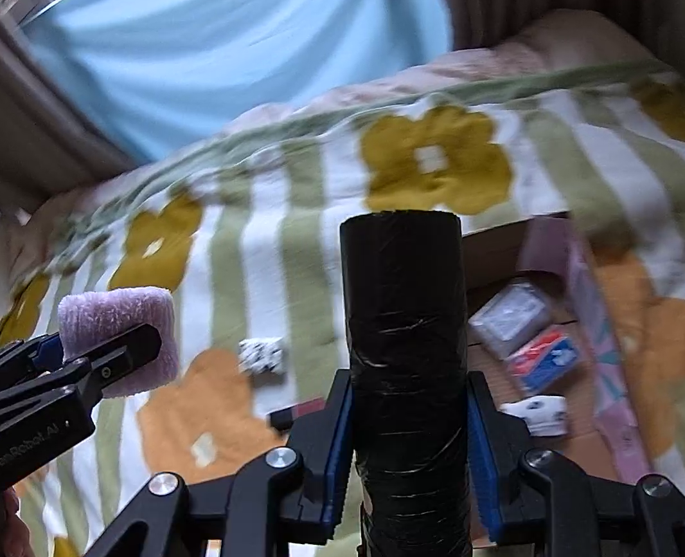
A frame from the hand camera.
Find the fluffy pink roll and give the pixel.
(115,311)
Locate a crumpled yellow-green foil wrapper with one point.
No crumpled yellow-green foil wrapper in this image.
